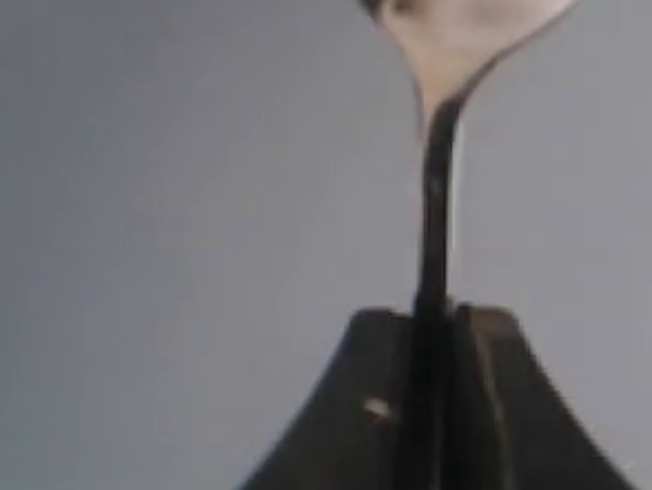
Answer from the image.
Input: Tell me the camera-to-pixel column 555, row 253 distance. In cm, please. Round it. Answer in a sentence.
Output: The camera sees pixel column 555, row 253 at a depth of 57 cm.
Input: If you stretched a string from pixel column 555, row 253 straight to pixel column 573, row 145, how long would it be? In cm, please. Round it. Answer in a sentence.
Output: The real-world distance between pixel column 555, row 253 and pixel column 573, row 145 is approximately 6 cm.
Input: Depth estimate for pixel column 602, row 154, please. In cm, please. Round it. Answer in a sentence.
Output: Measured from the camera, pixel column 602, row 154 is 56 cm away.
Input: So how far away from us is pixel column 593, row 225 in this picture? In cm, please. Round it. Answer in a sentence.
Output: The range from the camera to pixel column 593, row 225 is 57 cm.
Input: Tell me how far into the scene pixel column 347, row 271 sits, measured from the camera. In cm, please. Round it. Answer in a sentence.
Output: Along the camera's viewing axis, pixel column 347, row 271 is 62 cm out.
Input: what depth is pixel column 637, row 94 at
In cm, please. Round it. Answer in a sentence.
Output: Along the camera's viewing axis, pixel column 637, row 94 is 55 cm out.
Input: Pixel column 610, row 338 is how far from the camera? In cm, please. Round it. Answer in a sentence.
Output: In camera coordinates, pixel column 610, row 338 has a depth of 57 cm.
